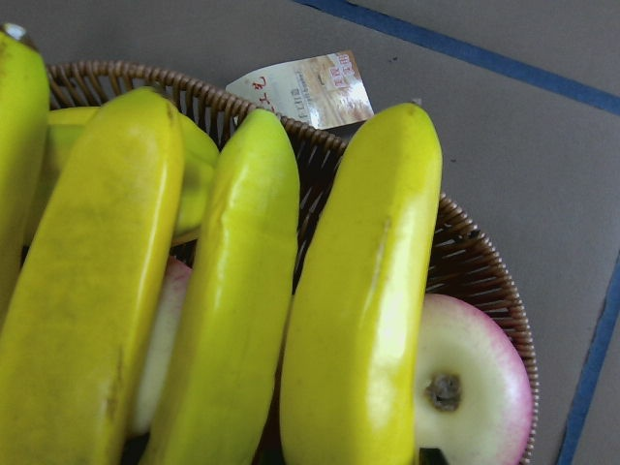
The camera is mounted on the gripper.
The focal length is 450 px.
Kindly provide the distance between the bananas @ (357, 292) and the point at (440, 291). Report lengths in mm. Roughly is fine. Just the number.
=> 99
Kindly provide the distance between the basket @ (484, 282) and the point at (437, 233). Report lengths in mm. Roughly is fine. Just the number.
=> 31
Kindly provide the distance between the point at (471, 387) and the point at (109, 191). Report lengths in mm. Roughly is fine. Just the number.
=> 134
